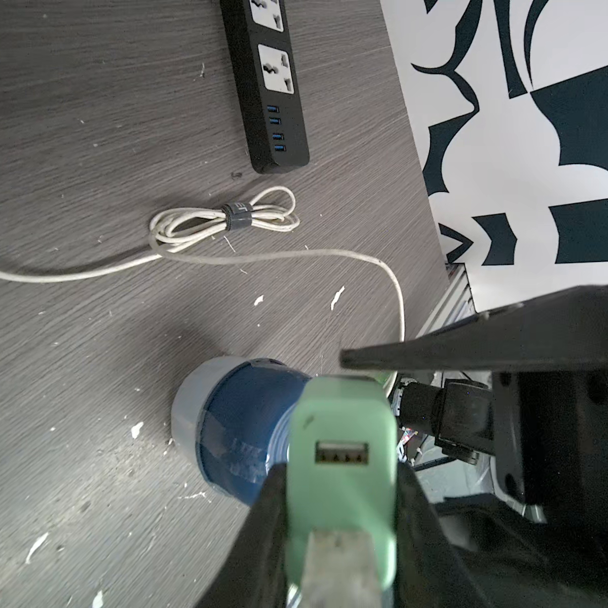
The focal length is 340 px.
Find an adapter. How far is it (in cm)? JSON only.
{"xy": [256, 24], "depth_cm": 29.0}
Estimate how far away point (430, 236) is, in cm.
59.8
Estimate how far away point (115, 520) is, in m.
0.24
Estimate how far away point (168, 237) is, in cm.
25.7
